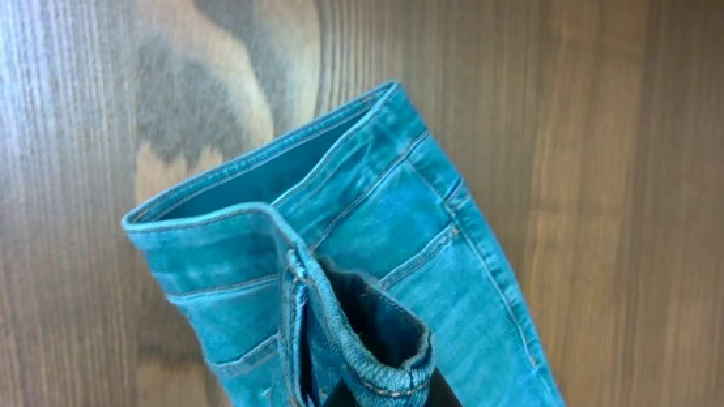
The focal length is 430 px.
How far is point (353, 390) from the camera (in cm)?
7.8
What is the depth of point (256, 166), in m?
0.253
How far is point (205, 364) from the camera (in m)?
0.259
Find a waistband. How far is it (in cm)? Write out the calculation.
Position in the image: (214, 249)
Edge pixels: (150, 267), (426, 132)
Apparent size = sqrt((426 - 150)**2 + (267 - 132)**2) = 307 px
Actual size ~ 18.7 cm
Depth = focal length * actual size / apparent size = 430 * 18.7 / 307 = 26.2 cm
